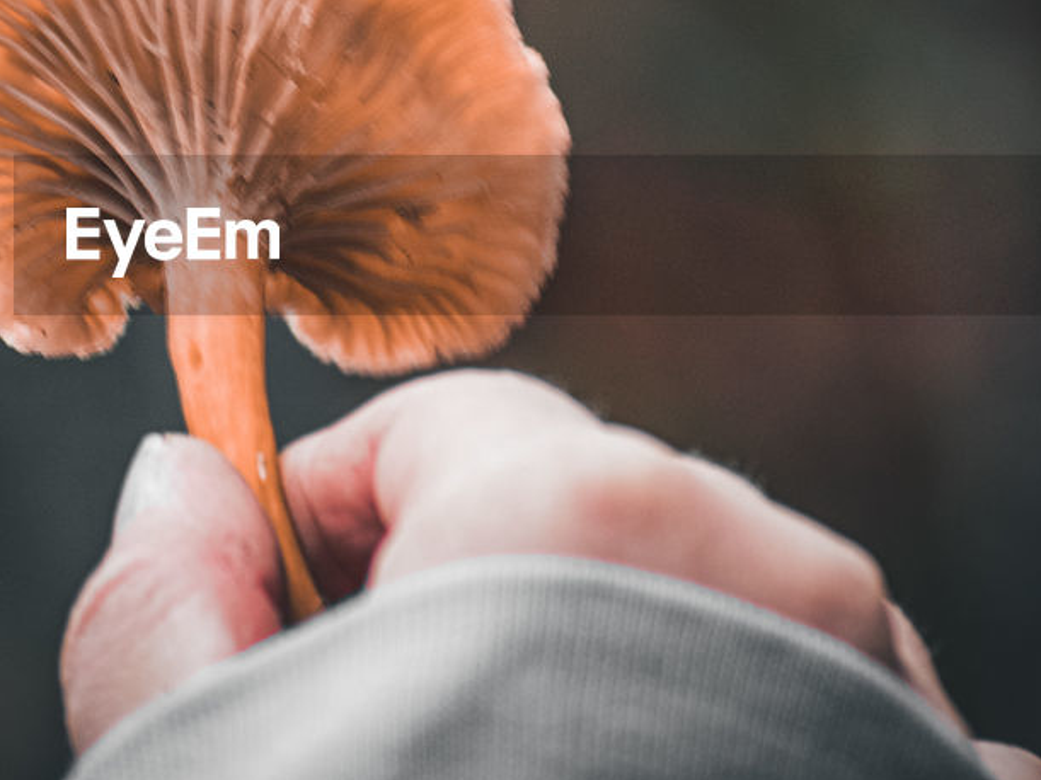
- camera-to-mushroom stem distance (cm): 12
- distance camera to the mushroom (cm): 12
